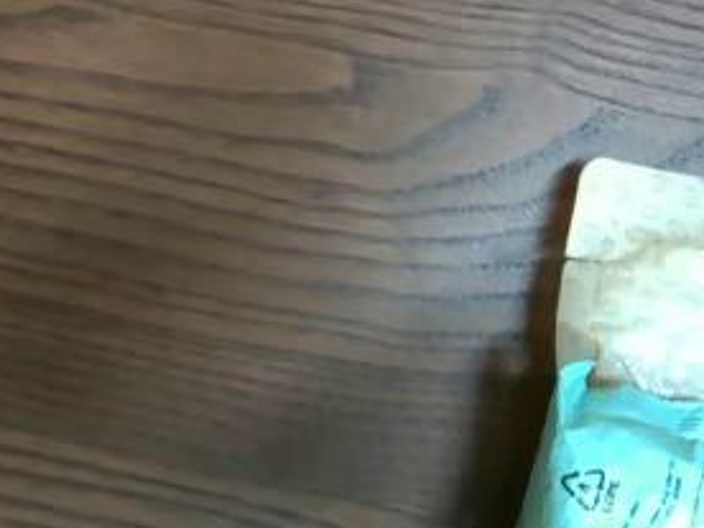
straight-line distance the spot at pixel (x=309, y=297) to the spot at pixel (x=508, y=353) (mm) = 57
depth of the spot at pixel (x=508, y=353) (mm) = 232
the spot at pixel (x=103, y=470) depth value (mm) = 234
dist the spot at pixel (x=70, y=355) to the spot at pixel (x=223, y=131) (mm) = 78
3D dist the spot at pixel (x=445, y=6) to the spot at pixel (x=350, y=42) (mm) = 27
lens-to-spot at pixel (x=223, y=131) distance (mm) = 232
camera depth of the spot at pixel (x=70, y=355) (mm) = 234
